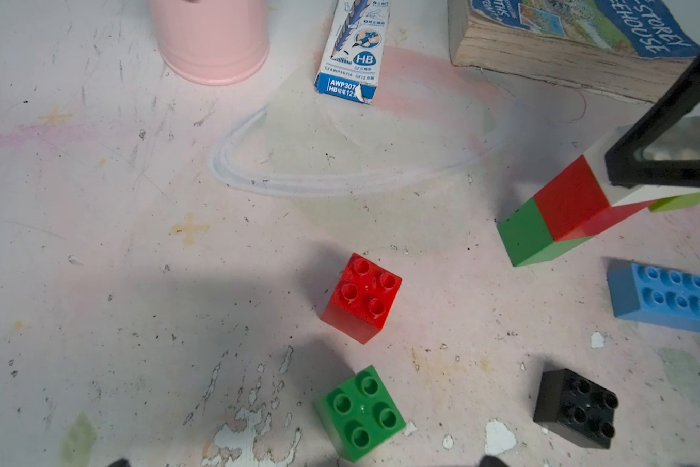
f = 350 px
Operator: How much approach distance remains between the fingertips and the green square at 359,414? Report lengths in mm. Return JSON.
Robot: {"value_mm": 60}
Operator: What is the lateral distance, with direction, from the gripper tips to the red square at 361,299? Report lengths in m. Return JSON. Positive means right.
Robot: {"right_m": 0.032}
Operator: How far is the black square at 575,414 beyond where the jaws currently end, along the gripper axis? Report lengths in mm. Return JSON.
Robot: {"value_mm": 79}
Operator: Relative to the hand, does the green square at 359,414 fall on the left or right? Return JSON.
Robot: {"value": "right"}
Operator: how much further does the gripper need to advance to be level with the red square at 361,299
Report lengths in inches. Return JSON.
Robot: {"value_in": 4.0}
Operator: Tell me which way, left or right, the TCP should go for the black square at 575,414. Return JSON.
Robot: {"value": "right"}
